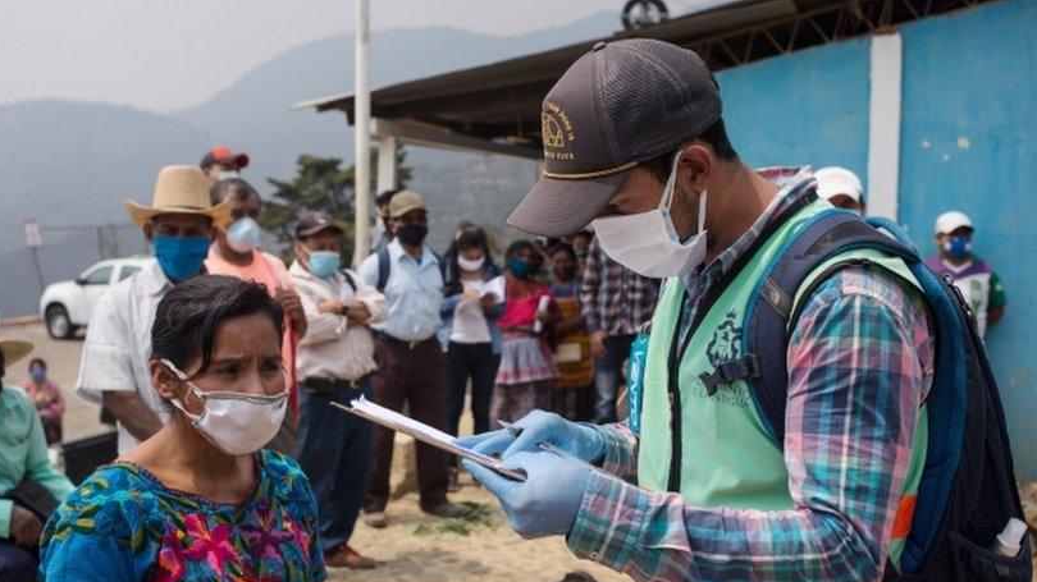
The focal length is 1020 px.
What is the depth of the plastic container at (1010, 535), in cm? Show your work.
Endpoints: (1016, 517), (1004, 557)
True span: about 6.4 cm
Apparent span = sqrt((1016 - 1004)^2 + (557 - 517)^2) = 42 px
Depth = focal length * true span / apparent span = 1020 * 6.4 / 42 = 155.4 cm
